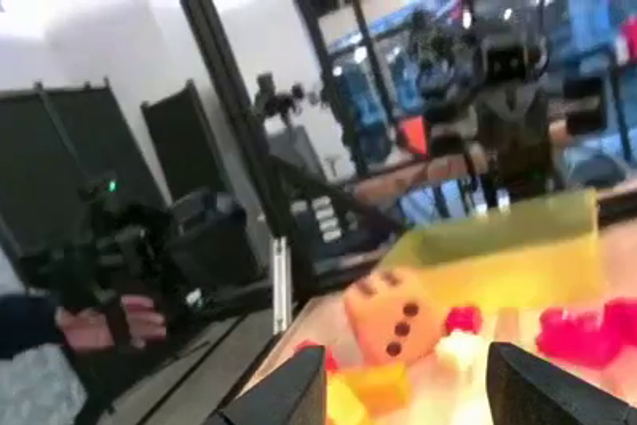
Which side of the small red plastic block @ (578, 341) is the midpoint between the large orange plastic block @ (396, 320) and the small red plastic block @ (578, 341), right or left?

left

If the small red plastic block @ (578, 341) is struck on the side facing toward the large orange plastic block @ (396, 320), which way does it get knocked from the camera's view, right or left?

right

